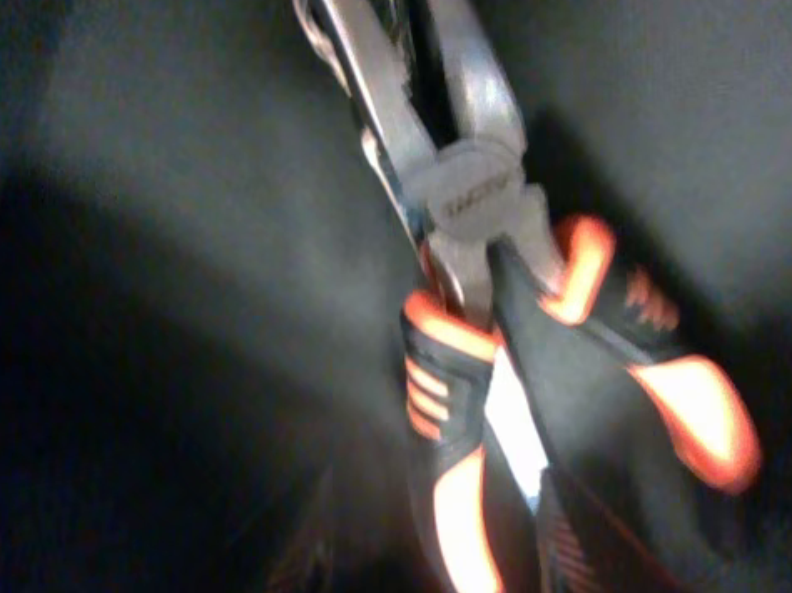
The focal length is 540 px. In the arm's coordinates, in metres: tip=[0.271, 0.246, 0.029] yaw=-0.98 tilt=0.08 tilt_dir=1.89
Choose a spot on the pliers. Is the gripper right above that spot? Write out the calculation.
Pliers: pixel (482, 318)
Spot straight below the gripper: (434, 488)
Error right in the image ≈ 0.008 m
Error up in the image ≈ 0.027 m
Image right, in the arm's axes = (cos(yaw), sin(yaw)) = (cos(-0.98), sin(-0.98)) = (0.557, -0.830)
Image up, in the arm's axes = (-sin(yaw), cos(yaw)) = (0.830, 0.557)
Move = error right * image right + error up * image up = 0.008 * (0.557, -0.830) + 0.027 * (0.830, 0.557) = (0.027, 0.008) m
New position = tip + move = (0.271, 0.246) + (0.027, 0.008) = (0.298, 0.254) m
Length of the move = sqrt(0.027^2 + 0.008^2) = 0.028 m
Lined up (within 0.02 m)? 0.028 >= 0.02, so no
